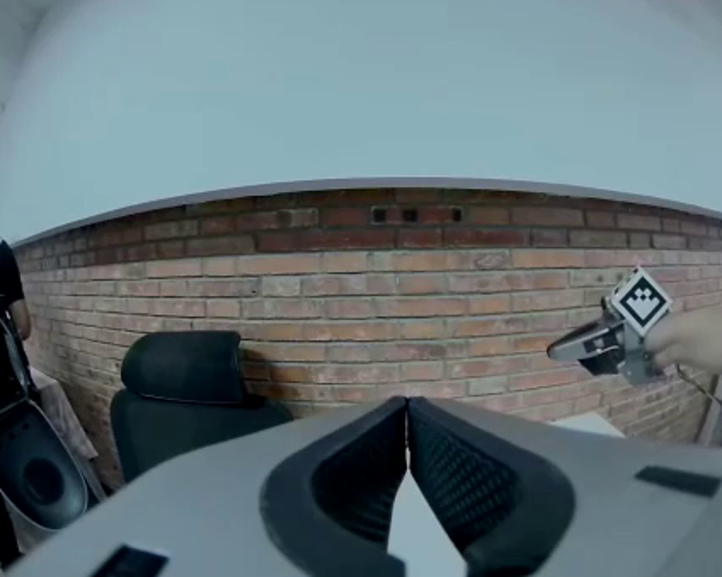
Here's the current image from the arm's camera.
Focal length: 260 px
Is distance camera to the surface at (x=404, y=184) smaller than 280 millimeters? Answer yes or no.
No
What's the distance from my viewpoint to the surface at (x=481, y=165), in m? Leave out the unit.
0.445
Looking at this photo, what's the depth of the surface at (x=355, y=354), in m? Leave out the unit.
0.672
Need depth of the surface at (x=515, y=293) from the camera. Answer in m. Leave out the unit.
0.604
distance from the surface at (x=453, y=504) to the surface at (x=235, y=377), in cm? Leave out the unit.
55.9
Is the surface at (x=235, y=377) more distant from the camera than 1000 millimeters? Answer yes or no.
No
